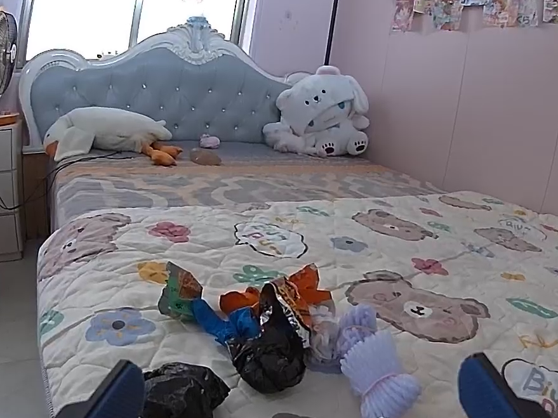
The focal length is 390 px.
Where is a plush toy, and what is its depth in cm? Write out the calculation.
Pixel: (322, 108)
Edges: (277, 107), (365, 113)
Apparent size = √((365 − 277)² + (113 − 107)²) = 88 px
True size ≈ 55.2 cm
Distance from the camera = focal length × true size / apparent size = 390 × 55.2 / 88 = 244.6 cm
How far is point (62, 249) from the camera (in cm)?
61.3
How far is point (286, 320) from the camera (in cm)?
38.0
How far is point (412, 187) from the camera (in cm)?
184.5
